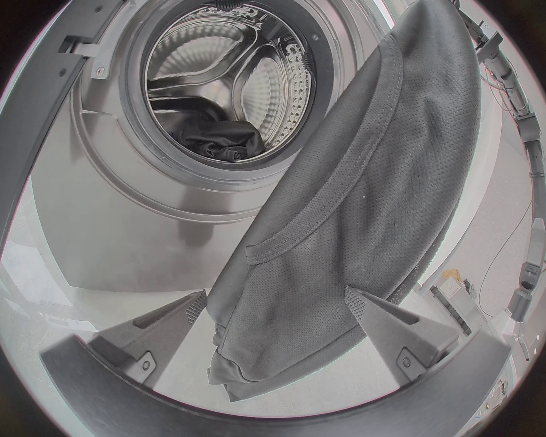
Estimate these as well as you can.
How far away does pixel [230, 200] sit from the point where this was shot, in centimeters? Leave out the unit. 24.0
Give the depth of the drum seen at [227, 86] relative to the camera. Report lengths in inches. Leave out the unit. 12.7
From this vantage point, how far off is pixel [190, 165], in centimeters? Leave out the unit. 17.4
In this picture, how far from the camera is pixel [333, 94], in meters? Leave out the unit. 0.203
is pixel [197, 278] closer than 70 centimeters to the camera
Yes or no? yes
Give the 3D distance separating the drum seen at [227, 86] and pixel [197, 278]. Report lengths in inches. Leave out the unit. 20.2
